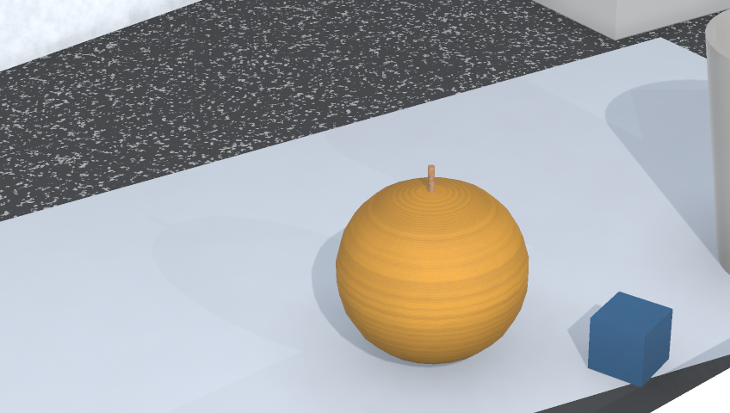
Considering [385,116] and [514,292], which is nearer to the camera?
[514,292]

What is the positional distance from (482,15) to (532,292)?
2796 millimetres

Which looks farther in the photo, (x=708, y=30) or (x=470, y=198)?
(x=708, y=30)

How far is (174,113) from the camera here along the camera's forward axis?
2950mm

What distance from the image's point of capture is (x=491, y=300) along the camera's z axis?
0.538 meters

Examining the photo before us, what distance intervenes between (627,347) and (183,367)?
16.7 cm

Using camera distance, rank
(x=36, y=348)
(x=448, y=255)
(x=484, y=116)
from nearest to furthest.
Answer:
(x=448, y=255) → (x=36, y=348) → (x=484, y=116)

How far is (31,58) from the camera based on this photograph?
10.519 ft

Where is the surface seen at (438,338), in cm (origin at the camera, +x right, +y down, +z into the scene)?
(2.6, 4.7, 54.0)

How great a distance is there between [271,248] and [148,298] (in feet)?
0.205

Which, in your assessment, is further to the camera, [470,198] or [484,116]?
[484,116]

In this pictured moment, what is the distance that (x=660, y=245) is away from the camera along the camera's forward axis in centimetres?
64.4

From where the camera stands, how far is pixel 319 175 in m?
0.711

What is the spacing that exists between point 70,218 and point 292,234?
0.103m

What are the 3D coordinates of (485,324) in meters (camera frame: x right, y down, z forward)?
(0.044, 0.043, 0.542)

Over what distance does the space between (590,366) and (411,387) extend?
0.068 m

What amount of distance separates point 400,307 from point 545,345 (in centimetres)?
7.4

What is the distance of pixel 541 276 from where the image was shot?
24.59 inches

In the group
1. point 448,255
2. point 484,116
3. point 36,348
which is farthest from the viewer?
point 484,116

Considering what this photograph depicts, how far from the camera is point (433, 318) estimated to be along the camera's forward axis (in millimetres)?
535

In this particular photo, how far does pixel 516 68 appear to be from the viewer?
3.095m

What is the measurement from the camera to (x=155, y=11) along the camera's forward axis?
3.411m

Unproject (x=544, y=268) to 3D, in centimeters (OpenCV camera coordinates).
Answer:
(7.5, 2.6, 63.1)
